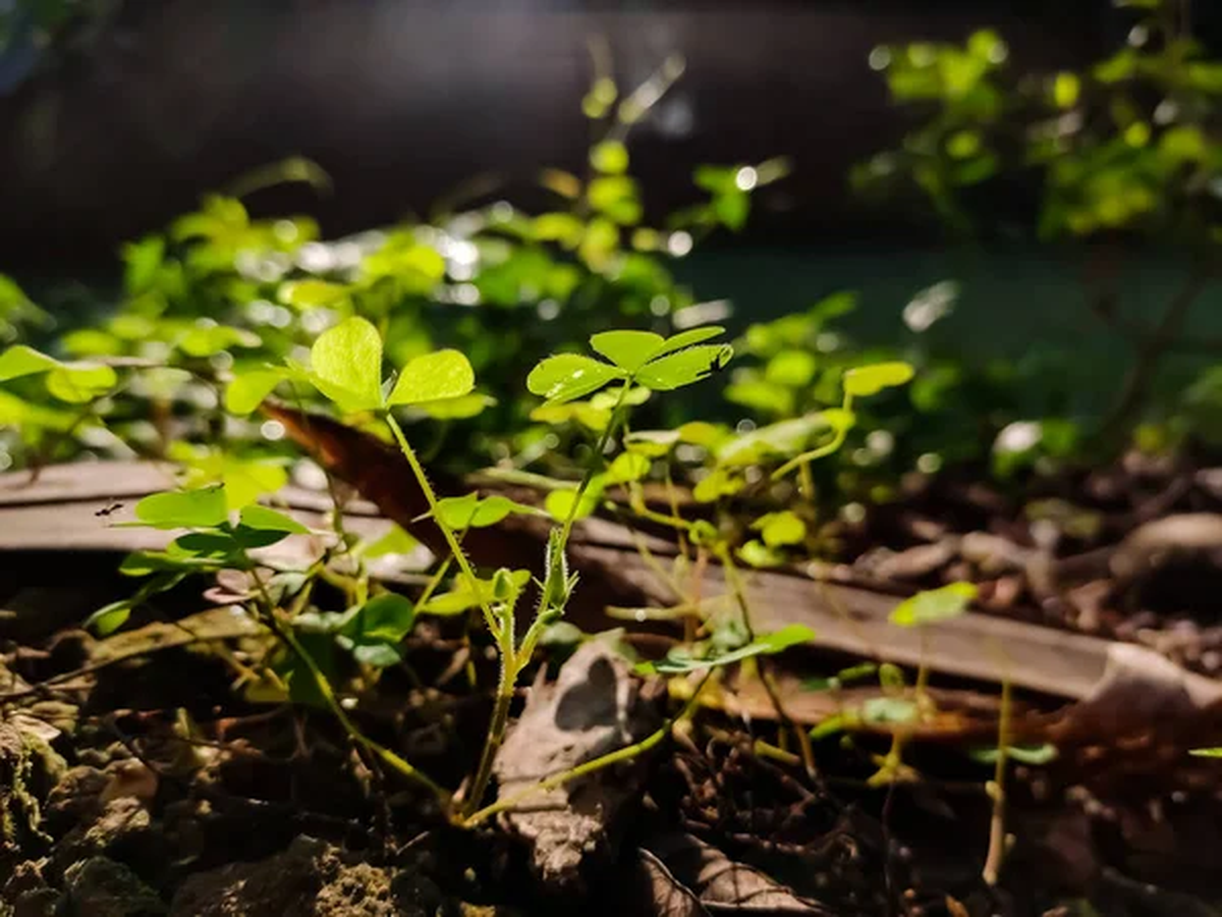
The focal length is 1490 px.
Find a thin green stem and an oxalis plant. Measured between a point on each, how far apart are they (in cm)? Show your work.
Thin green stem: at (591, 763), depth ≈ 15.4 cm
Oxalis plant: at (453, 514), depth ≈ 15.0 cm
Offset in the image plane ≈ 2.9 cm
Depth offset = 15.4 - 15.0 = 0.4 cm
Distance = √(offset in the image plane² + depth offset²) = √(2.9² + 0.4²) = 2.9 cm
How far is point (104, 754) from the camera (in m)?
0.163
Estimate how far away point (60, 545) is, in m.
0.197
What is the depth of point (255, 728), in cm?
17.2
